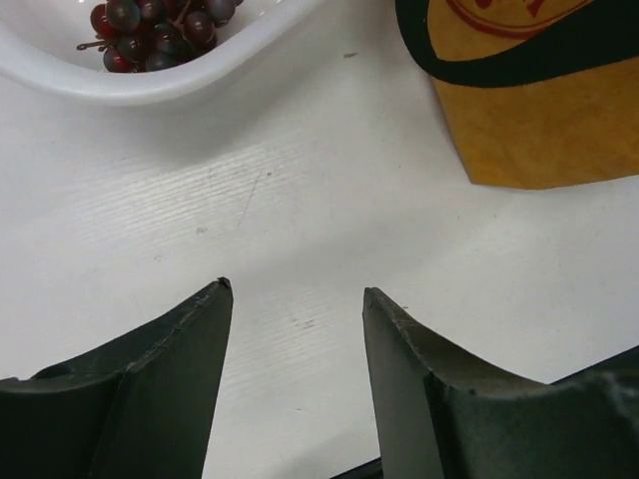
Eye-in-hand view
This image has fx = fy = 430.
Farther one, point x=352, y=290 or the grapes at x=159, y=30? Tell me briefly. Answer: Given point x=352, y=290 and the grapes at x=159, y=30, the farther one from the lens is point x=352, y=290.
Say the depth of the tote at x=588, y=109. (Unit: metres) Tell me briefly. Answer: In camera coordinates, the tote at x=588, y=109 has a depth of 0.284 m.
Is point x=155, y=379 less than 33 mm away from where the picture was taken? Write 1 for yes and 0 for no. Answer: 0
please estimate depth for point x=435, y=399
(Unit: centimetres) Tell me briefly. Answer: The range from the camera to point x=435, y=399 is 6.3 cm.
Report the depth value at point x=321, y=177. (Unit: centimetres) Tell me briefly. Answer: The camera is separated from point x=321, y=177 by 36.9 cm.
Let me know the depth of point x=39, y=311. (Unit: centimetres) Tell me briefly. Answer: The camera is separated from point x=39, y=311 by 32.8 cm.
